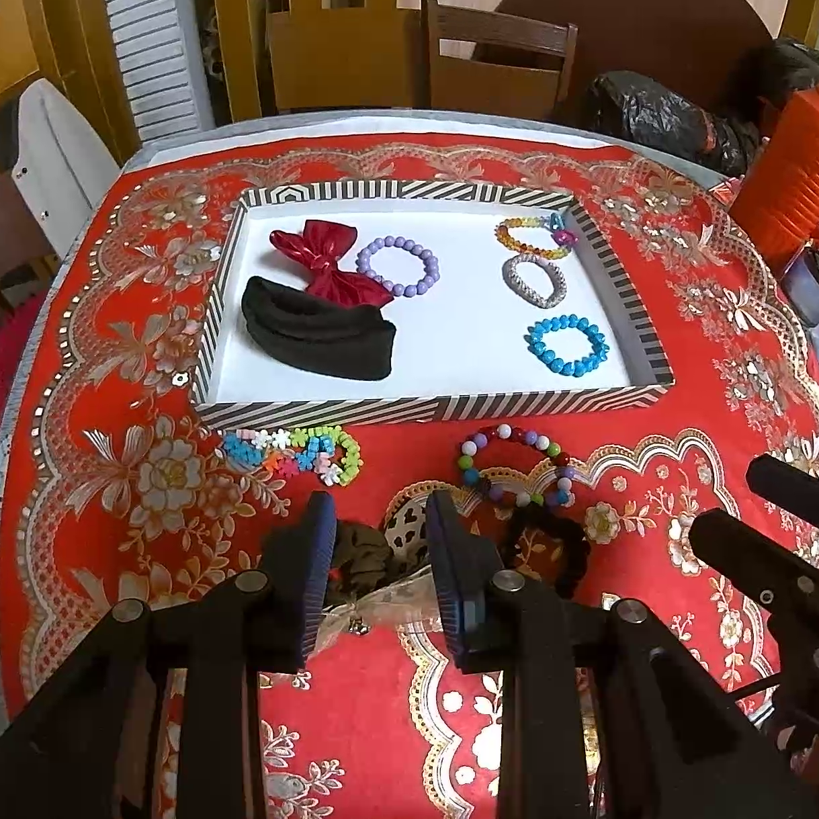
If you rescaled a life-size picture of the olive fabric scrunchie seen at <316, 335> to the real size of the tray seen at <461, 359>, would it get bigger?
Answer: yes
Holding which one near the lens would let the robot see less of the scene, the olive fabric scrunchie or the tray seen at <461, 359>?
Answer: the tray
